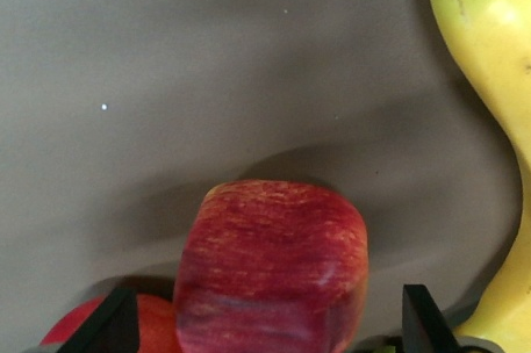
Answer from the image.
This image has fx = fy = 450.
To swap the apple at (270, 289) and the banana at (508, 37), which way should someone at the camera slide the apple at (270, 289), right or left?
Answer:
right
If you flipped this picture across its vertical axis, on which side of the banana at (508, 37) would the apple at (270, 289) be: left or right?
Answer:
right
